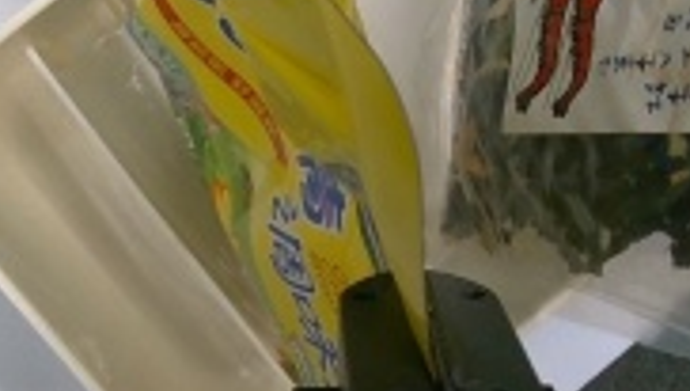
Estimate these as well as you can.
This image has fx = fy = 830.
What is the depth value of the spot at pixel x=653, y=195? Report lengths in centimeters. The distance between the lens and the spot at pixel x=653, y=195 is 17.3cm.
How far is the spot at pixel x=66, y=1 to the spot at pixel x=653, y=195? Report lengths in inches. The 3D distance between the spot at pixel x=66, y=1 and the spot at pixel x=653, y=195 comes to 6.2in.
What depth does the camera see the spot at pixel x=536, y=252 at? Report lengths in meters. In this image, the depth of the spot at pixel x=536, y=252 is roughly 0.216m.
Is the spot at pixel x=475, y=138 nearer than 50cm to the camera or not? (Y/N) Y.
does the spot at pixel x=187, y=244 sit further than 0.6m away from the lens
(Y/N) N.
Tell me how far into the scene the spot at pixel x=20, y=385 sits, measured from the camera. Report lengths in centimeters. The spot at pixel x=20, y=385 has a depth from the camera of 27.8cm.
